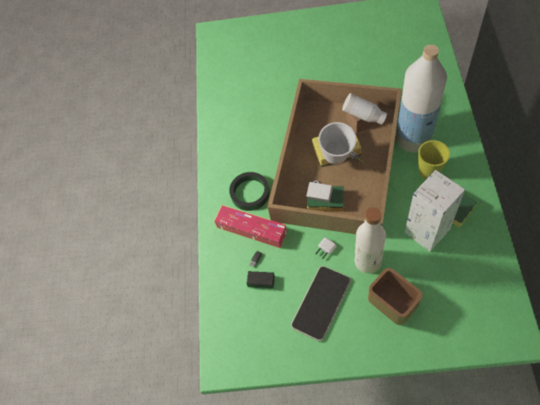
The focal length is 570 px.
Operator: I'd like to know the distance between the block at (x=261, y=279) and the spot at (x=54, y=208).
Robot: 1.22 metres
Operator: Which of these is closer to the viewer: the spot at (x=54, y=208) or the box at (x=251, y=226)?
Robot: the box at (x=251, y=226)
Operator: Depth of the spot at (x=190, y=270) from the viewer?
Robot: 1.99 metres
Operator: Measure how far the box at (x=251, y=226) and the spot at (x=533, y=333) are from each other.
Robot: 0.64 metres
